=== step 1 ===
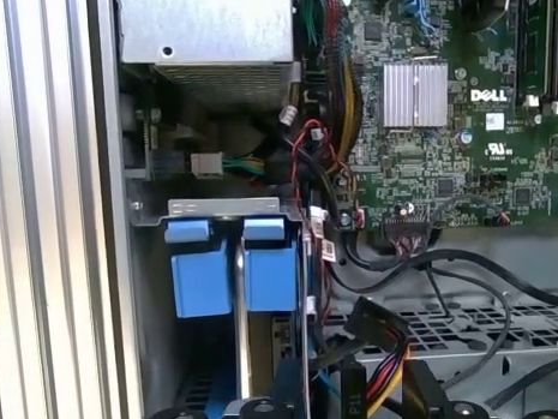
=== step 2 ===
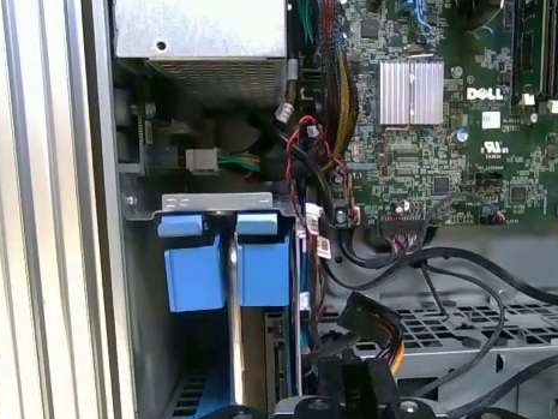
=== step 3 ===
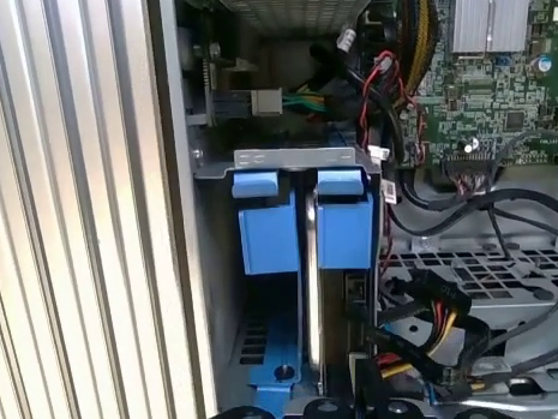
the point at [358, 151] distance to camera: 7.1 in
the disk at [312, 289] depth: 7.7 in
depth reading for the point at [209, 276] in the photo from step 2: 7.7 in
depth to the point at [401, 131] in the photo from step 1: 12.5 in
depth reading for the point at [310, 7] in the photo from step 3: 7.2 in
